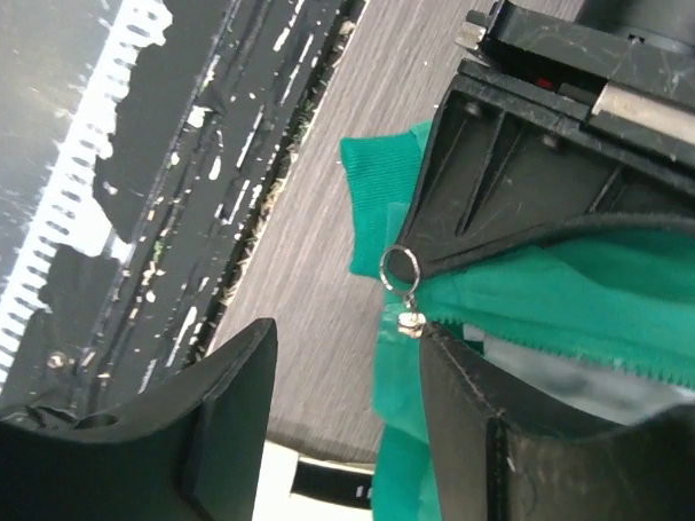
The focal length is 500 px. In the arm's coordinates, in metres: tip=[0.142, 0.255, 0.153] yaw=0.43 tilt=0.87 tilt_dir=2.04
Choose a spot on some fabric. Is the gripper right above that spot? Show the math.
Fabric: at (672, 308)
Where the gripper would land: (362, 300)
Error right in the picture ≈ 0.099 m
Error up in the picture ≈ 0.006 m
Picture right, in the arm's axes = (cos(yaw), sin(yaw)) = (cos(0.43), sin(0.43)) = (0.909, 0.417)
Picture up, in the arm's axes = (-sin(yaw), cos(yaw)) = (-0.417, 0.909)
Move = error right × picture right + error up × picture up = 0.099 × (0.909, 0.417) + 0.006 × (-0.417, 0.909) = (0.087, 0.047) m
New position = tip + move = (0.142, 0.255) + (0.087, 0.047) = (0.229, 0.302) m
Length of the move = √(0.087² + 0.047²) = 0.099 m
Lined up (within 0.02 m)? 0.099 ≥ 0.02, so no
